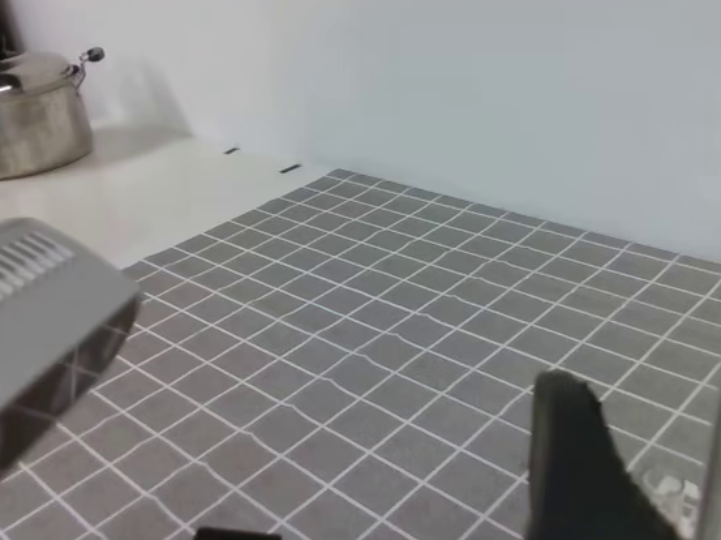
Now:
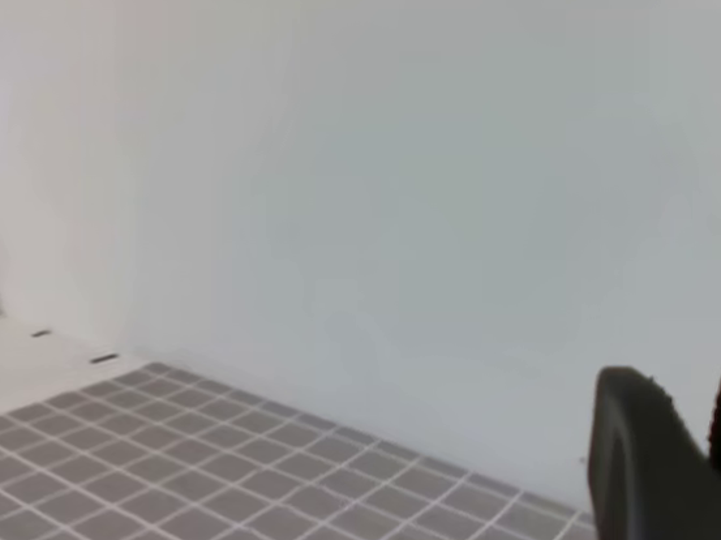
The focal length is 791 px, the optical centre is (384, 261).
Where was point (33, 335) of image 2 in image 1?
[225, 153]
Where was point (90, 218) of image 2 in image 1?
[263, 43]
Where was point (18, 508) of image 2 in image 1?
[268, 289]
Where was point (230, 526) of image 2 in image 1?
[437, 294]
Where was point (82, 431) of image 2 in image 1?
[297, 229]
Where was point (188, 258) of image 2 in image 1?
[358, 74]
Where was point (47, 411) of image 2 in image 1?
[264, 216]
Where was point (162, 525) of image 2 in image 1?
[381, 296]
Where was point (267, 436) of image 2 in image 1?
[449, 224]
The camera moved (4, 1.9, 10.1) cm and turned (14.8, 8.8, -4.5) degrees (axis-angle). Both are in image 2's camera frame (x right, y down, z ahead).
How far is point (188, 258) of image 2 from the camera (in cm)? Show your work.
Match in image 1: (358, 74)
Lens distortion: small
Without the rotation = (358, 74) rotated by (-14.8, -8.8, 4.5) degrees = (243, 274)
Disparity in x = 243 - 188 = 55 px
Pixels from centre = 243 - 384 = -141 px
Depth = (focal length * move right - pixels from centre * move ahead) / disparity = (791 * 4 - (-141) * 10.1) / 55 = (3164 - (-1424.1)) / 55 = 4588.1 / 55 = 83.4 cm
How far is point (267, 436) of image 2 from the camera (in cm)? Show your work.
Match in image 1: (449, 224)
Lens distortion: small
Without the rotation = (449, 224) rotated by (-14.8, -8.8, 4.5) degrees = (321, 432)
Disparity in x = 321 - 267 = 54 px
Pixels from centre = 321 - 384 = -63 px
Depth = (focal length * move right - pixels from centre * move ahead) / disparity = (791 * 4 - (-63) * 10.1) / 54 = (3164 - (-636.3)) / 54 = 3800.3 / 54 = 70.4 cm
